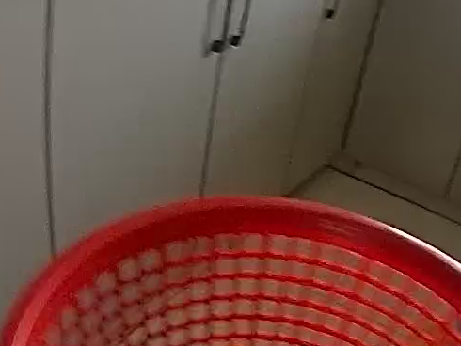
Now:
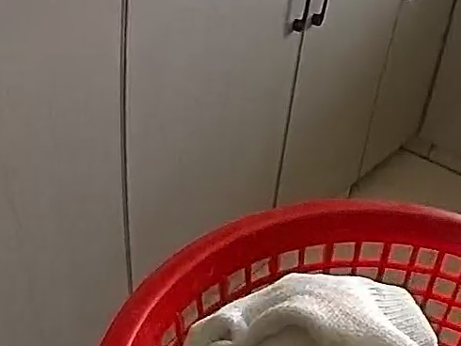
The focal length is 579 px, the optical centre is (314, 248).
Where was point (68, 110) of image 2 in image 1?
out of view
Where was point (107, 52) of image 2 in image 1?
[32, 73]
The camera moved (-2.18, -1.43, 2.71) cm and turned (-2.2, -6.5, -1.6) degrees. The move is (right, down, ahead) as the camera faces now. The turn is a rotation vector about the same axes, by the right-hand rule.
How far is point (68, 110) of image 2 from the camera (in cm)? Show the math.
In image 1: out of view, so can't triangulate
Estimated depth ≈ 59.1 cm
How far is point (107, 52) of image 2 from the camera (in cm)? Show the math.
In image 1: (32, 73)
Lens distortion: too large to triangulate
Estimated depth ≈ 59.7 cm
